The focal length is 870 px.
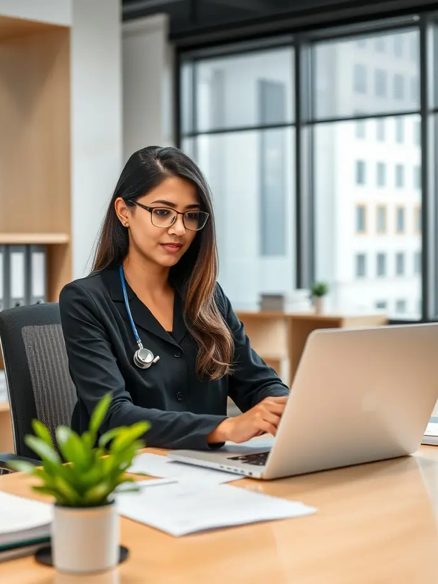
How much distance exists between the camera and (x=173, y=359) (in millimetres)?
2017

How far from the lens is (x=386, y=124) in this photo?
18.1 ft

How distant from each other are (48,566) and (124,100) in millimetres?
5612

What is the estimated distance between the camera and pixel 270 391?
6.85 feet

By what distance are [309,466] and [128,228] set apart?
85 cm

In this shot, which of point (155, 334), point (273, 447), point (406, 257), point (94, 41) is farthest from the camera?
point (406, 257)

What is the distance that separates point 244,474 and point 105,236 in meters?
0.84

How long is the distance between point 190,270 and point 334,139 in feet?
12.6

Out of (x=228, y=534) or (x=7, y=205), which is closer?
(x=228, y=534)

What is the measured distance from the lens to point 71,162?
3.99 metres

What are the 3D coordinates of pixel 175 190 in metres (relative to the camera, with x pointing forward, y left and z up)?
(2.02, 0.10, 0.24)

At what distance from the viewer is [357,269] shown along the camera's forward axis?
227 inches

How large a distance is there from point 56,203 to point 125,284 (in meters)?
2.10

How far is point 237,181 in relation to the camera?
632 centimetres

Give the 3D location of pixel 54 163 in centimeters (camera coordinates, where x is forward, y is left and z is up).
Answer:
(403, 76, 60)

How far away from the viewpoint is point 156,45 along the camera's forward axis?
615 cm

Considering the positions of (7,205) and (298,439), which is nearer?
(298,439)

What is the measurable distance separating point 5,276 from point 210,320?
6.25 ft

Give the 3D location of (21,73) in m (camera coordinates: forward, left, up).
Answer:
(4.10, 0.93, 1.03)

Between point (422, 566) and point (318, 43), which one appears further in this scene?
point (318, 43)

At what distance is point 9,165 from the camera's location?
422 centimetres

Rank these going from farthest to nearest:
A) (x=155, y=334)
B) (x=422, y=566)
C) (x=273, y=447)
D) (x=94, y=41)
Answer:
(x=94, y=41) > (x=155, y=334) > (x=273, y=447) > (x=422, y=566)

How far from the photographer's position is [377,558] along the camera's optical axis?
42.6 inches
